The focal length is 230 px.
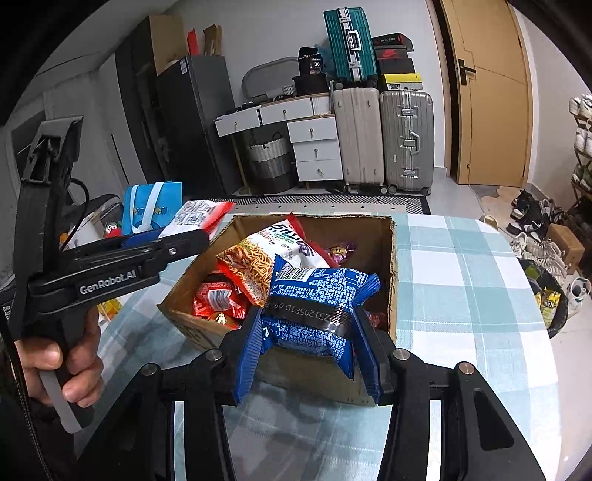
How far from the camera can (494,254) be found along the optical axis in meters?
0.303

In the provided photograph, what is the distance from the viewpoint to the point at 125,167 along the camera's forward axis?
7.722 ft

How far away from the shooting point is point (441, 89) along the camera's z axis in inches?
52.31

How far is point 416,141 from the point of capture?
1.308 meters

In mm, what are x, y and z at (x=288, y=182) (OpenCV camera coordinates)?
(-166, -664, 1977)

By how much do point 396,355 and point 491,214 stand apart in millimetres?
1772

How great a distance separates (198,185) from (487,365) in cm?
252.3

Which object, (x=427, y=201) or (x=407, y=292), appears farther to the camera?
(x=427, y=201)

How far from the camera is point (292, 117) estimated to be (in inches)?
59.24

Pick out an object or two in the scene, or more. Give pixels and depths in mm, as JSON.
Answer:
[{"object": "open cardboard box", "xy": [393, 266], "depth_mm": 173}, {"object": "blue snack packet", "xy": [318, 300], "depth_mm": 115}]

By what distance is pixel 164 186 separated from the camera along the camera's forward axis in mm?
498

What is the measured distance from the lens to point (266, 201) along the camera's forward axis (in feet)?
6.308

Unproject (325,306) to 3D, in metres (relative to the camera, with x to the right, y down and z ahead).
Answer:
(0.009, 0.025, 0.111)

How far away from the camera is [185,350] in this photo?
0.268 m

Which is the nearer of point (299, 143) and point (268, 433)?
point (268, 433)

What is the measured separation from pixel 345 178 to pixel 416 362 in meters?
1.798

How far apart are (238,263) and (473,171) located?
7.209 feet

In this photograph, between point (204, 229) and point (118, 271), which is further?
point (204, 229)
